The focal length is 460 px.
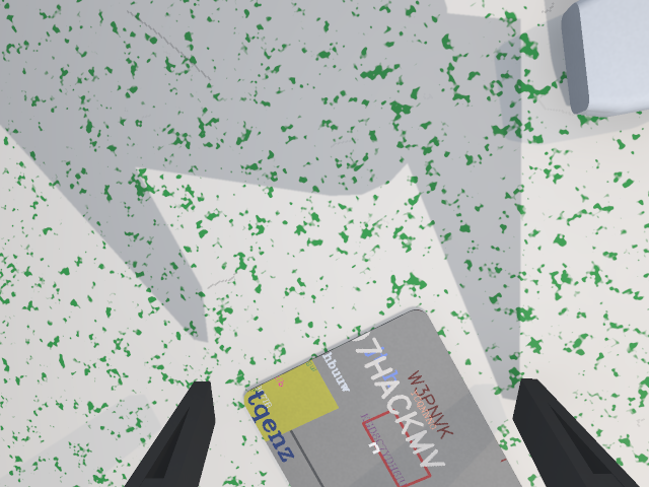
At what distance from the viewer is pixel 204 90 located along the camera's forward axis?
0.11 m

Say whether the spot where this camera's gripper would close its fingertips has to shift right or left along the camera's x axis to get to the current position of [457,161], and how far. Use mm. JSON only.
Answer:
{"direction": "right", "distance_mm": 22}

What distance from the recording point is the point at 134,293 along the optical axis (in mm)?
124

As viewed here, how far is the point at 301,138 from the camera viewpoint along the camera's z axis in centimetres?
11.2

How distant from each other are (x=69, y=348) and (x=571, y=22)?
148 mm

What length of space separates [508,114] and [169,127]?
3.23 inches

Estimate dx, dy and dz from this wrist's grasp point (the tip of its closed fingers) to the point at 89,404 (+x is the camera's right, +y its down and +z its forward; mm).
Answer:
(-76, 9, 24)

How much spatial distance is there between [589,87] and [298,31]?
0.211 ft

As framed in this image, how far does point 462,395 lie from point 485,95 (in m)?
0.07

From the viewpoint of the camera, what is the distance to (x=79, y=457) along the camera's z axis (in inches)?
5.26

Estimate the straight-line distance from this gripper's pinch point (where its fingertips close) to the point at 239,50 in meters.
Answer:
0.09

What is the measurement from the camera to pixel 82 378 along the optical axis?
0.13 m

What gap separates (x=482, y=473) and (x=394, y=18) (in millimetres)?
112

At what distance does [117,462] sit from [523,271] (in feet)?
0.40

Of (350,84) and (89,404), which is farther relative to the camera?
(89,404)

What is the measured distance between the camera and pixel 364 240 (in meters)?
0.11

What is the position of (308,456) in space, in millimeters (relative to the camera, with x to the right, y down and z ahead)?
(-4, 56, 121)

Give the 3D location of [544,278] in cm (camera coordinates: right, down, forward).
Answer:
(5.1, 0.8, 10.7)

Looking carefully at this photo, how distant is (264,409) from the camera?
0.12 metres

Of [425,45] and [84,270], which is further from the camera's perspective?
[84,270]

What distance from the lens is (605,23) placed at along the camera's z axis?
0.09 meters

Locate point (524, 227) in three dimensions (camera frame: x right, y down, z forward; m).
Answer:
(0.047, -0.004, 0.107)

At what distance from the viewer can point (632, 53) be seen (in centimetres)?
8.8
